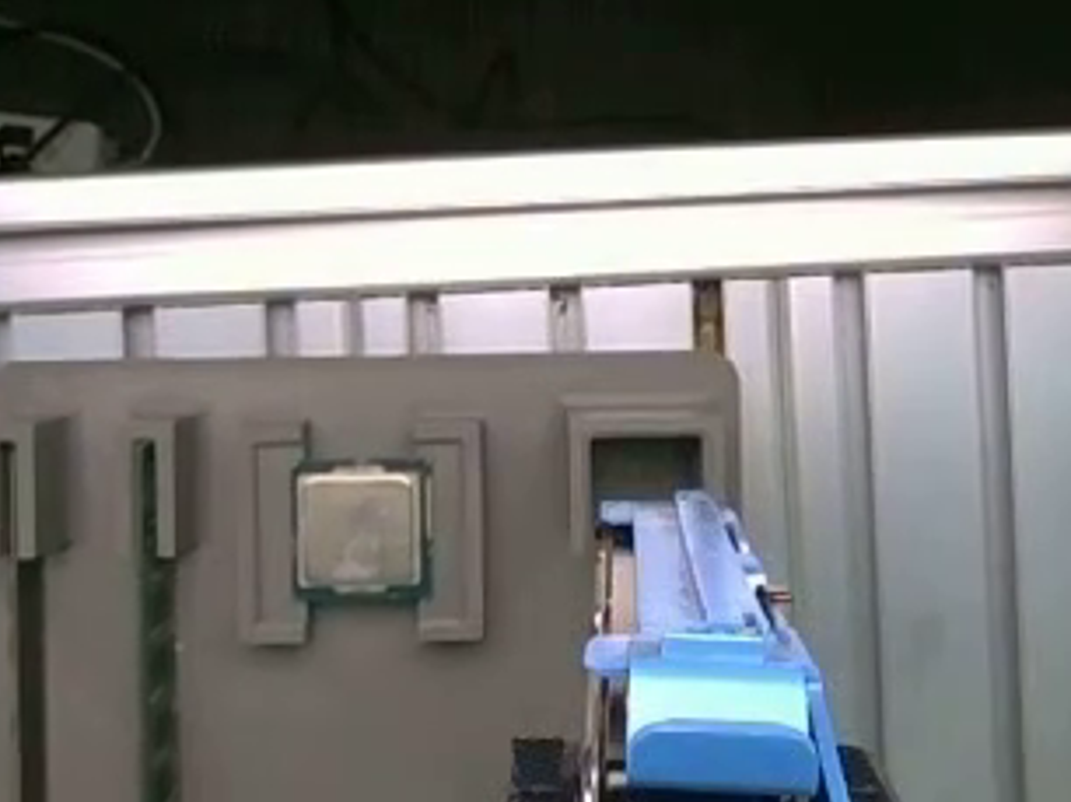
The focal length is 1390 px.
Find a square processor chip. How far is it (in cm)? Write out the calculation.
Pixel: (362, 537)
Edges: (295, 530), (425, 530)
Size in the image = 425 - 295 = 130 px
Real size ≈ 3.4 cm
Distance = focal length × real size / size in the image = 1390 × 3.4 / 130 = 36.4 cm
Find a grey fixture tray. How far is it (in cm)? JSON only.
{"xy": [208, 779], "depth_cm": 37.6}
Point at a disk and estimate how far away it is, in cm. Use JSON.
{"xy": [726, 754], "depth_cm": 13.3}
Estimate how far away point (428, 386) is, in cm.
38.0
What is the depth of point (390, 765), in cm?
37.7
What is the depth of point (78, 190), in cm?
38.6
